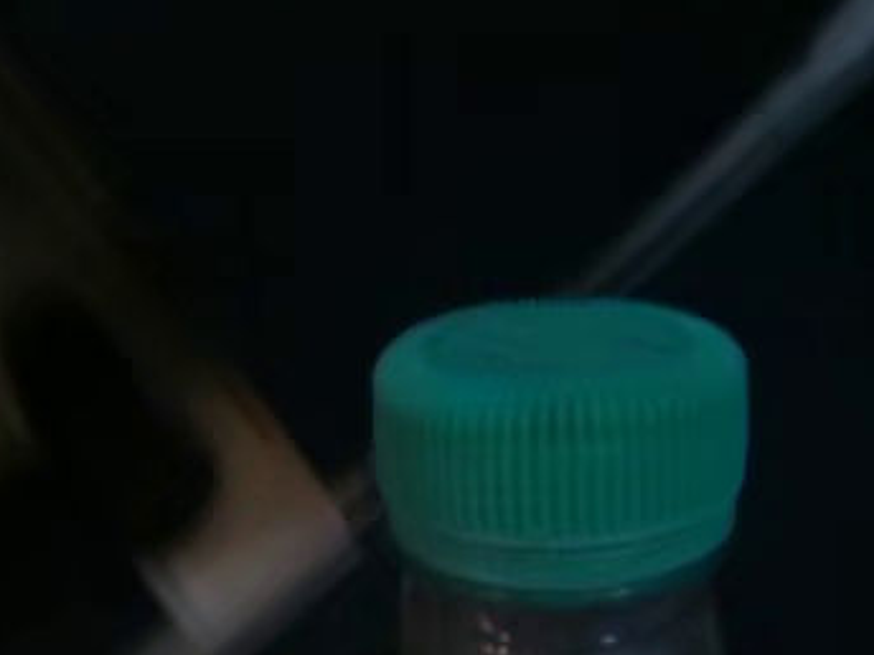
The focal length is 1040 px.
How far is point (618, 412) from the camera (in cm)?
6.9
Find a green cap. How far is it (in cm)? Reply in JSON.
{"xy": [562, 443], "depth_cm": 6.9}
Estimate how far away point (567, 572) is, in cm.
7.2
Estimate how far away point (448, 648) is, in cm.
7.8
